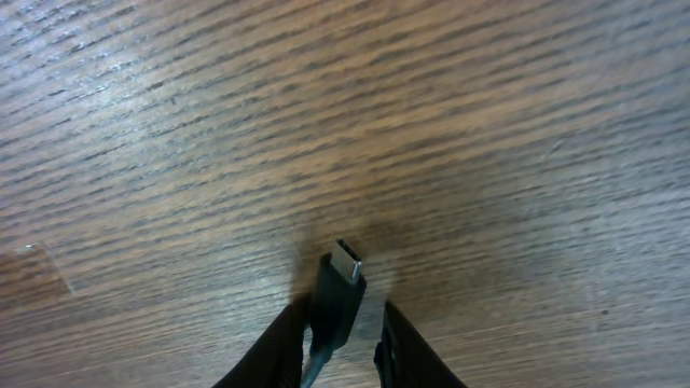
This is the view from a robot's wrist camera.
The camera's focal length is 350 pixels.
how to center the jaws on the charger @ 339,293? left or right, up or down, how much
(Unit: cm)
0.0 centimeters to the left, 1.3 centimeters up.
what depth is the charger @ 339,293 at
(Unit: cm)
8.6 centimeters.
